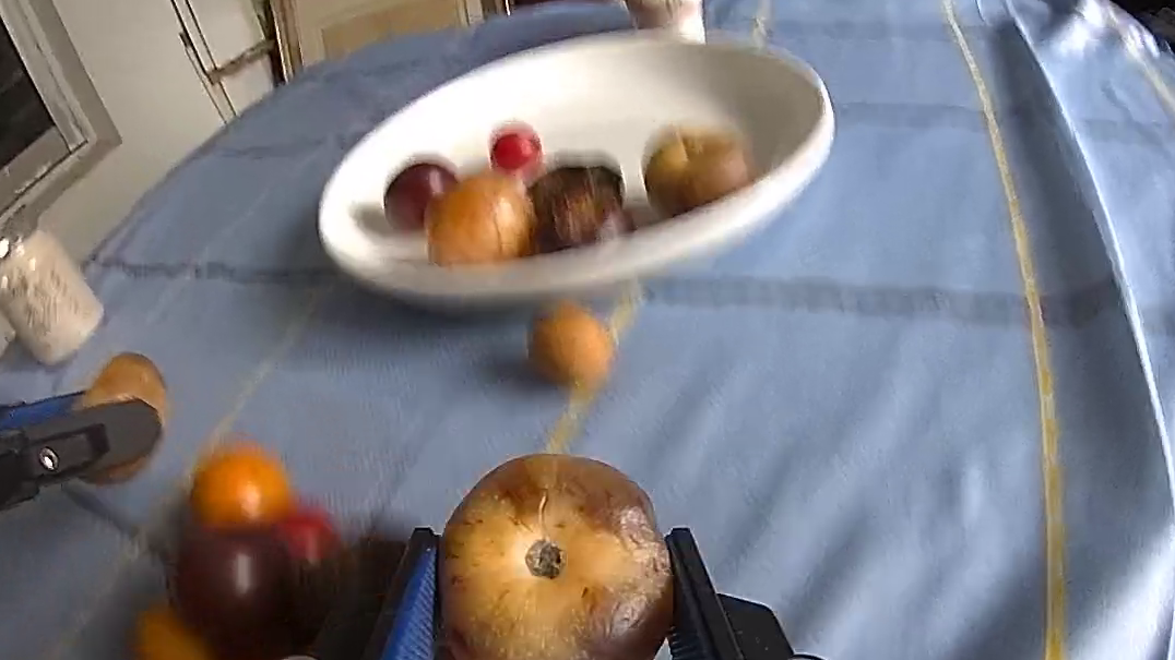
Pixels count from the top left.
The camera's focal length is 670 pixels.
The white plate lies at roughly 38.9 cm from the camera.
The small brown fruit at (x=571, y=345) lies at roughly 22.1 cm from the camera.
The mottled brown round fruit at (x=553, y=551) lies at roughly 10.8 cm from the camera.
The width across the small brown fruit at (x=571, y=345) works out to 2.9 cm.
